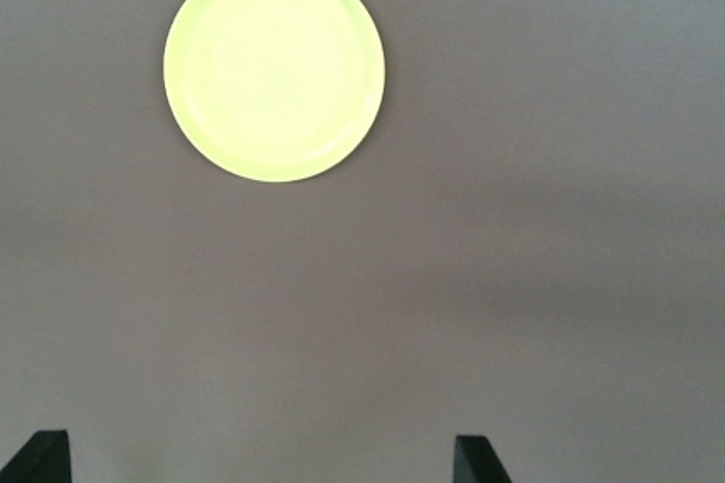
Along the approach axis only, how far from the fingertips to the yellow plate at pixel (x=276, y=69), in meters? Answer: 0.416
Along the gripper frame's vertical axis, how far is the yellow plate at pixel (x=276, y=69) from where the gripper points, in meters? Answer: up 0.137
